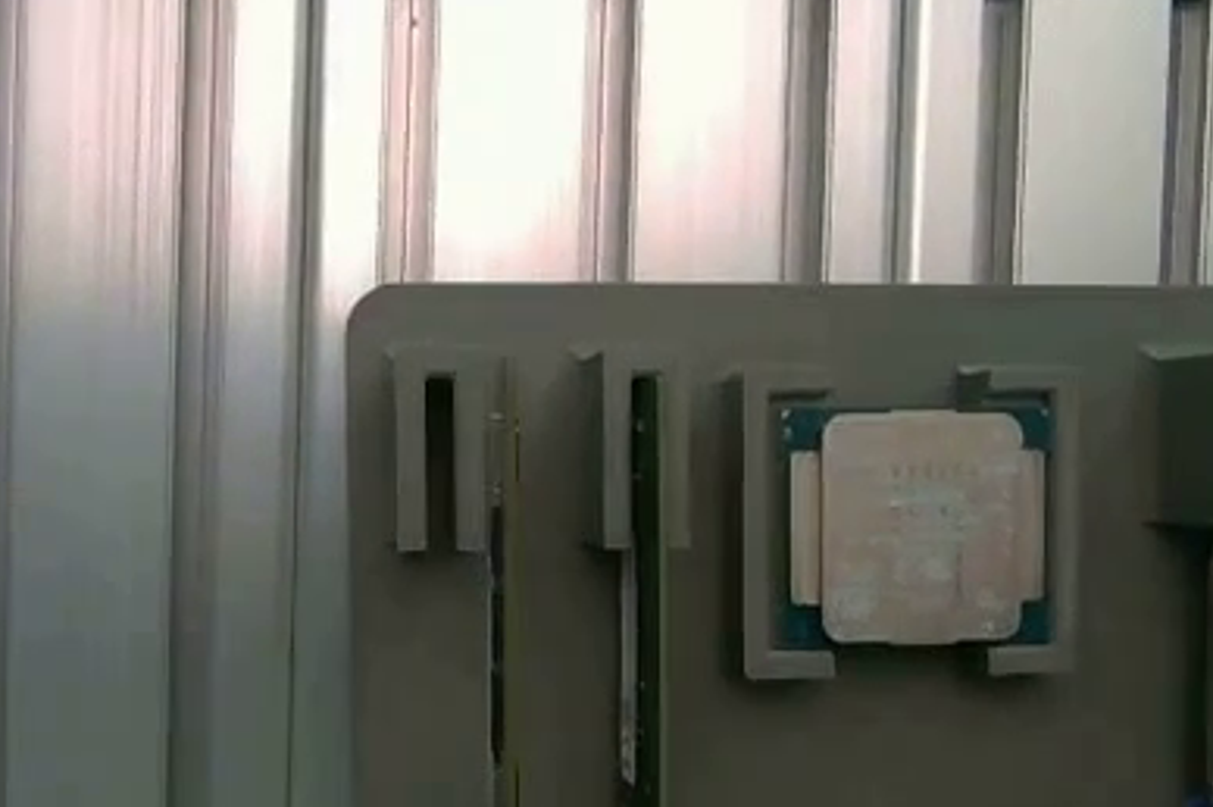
Judging by the image, how wide do you think the square silver processor chip at (917, 505) is?
[a] 1.2 inches
[b] 0.8 inches
[c] 1.9 inches
-> [c]
